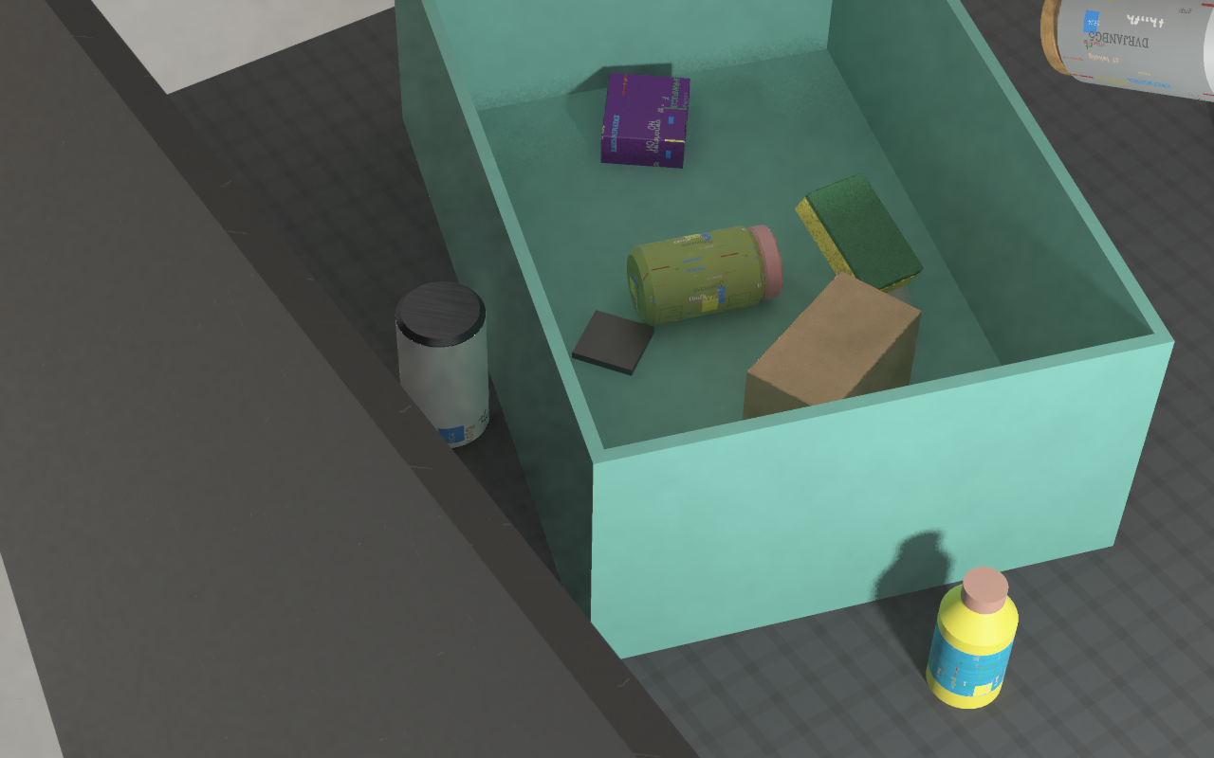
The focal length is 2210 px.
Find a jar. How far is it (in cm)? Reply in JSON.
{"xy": [704, 274], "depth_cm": 172.3}
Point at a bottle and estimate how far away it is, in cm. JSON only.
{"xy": [972, 640], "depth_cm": 147.0}
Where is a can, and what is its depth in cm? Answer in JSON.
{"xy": [445, 358], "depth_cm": 159.6}
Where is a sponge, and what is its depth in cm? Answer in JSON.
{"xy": [858, 234], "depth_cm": 171.3}
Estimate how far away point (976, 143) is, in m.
1.699
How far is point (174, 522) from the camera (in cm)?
140.0
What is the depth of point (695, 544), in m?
1.474
